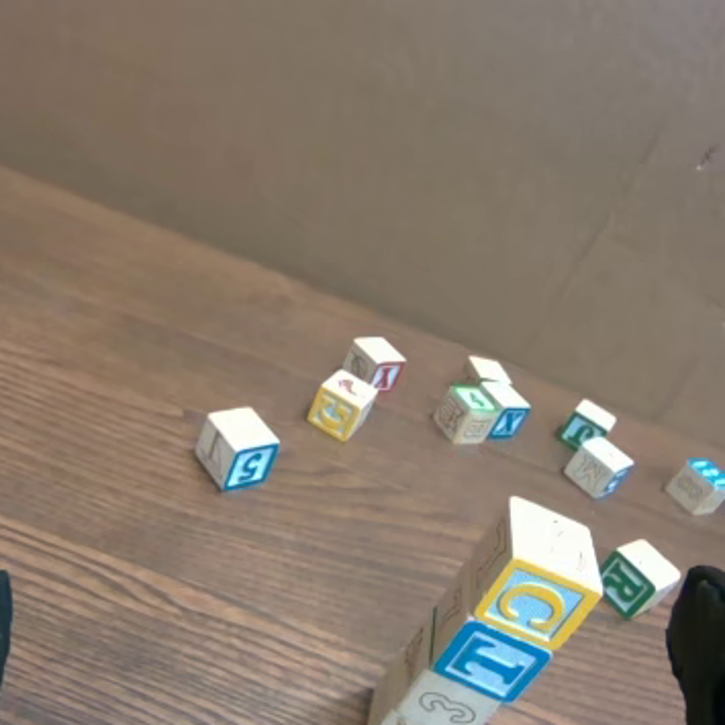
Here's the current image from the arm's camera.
(1) Told to pick the object farther right in the photo, which should the robot choose: the pale J-printed cube seen at (x=237, y=448) or the pale wooden cube seen at (x=374, y=360)?
[a] the pale J-printed cube
[b] the pale wooden cube
Solution: [b]
(2) If you subtract the horizontal image position of the pale wooden cube seen at (x=374, y=360) from that of the pale J-printed cube seen at (x=237, y=448), measured from the left edge, is the result positive?
[a] yes
[b] no
Solution: [b]
